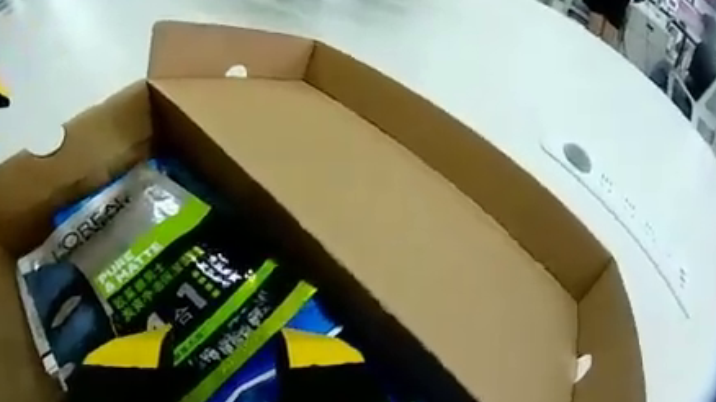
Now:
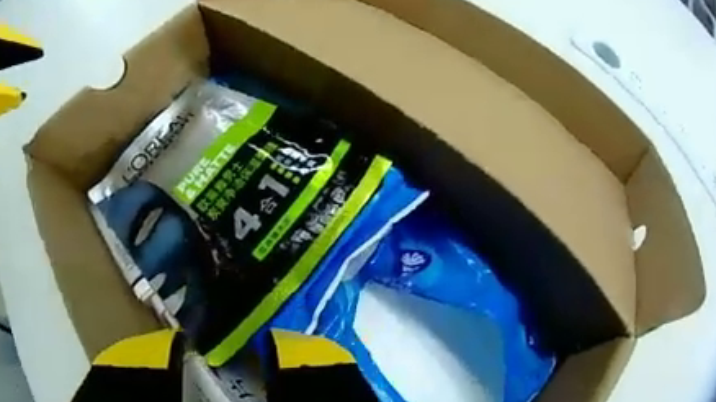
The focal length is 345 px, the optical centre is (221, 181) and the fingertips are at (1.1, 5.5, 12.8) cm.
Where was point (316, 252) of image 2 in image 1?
[221, 374]
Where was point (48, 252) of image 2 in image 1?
out of view
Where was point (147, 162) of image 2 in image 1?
[78, 242]
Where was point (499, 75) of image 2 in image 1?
[458, 188]
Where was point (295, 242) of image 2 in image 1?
[202, 360]
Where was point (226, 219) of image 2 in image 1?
[139, 322]
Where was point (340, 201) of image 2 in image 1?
[256, 324]
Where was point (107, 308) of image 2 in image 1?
[11, 383]
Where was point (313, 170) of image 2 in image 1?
[234, 286]
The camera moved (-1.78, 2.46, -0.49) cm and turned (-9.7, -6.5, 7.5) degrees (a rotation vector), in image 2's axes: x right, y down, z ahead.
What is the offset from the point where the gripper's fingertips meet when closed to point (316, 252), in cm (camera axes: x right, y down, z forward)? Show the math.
Same point in image 1: (221, 374)
Lens distortion: too large to triangulate
Depth by eye ≈ 13.4 cm
Right of the camera ≈ 3.8 cm
Down from the camera ≈ 2.9 cm
From the fingertips = (right, down, depth) − fingertips = (3.8, 2.9, 13.4) − (1.1, 5.5, 12.8) = (2.7, -2.6, 0.6) cm
If I closed now, would that point be between the fingertips? no
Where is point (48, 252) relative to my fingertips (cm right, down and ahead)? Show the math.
Same point in image 1: out of view, so can't triangulate
Depth by eye ≈ 14.5 cm
Right of the camera ≈ -8.2 cm
Down from the camera ≈ 3.3 cm
From the fingertips = (right, down, depth) − fingertips = (-8.2, 3.3, 14.5) − (1.1, 5.5, 12.8) = (-9.3, -2.2, 1.7) cm
If I closed now, would that point be between the fingertips? no
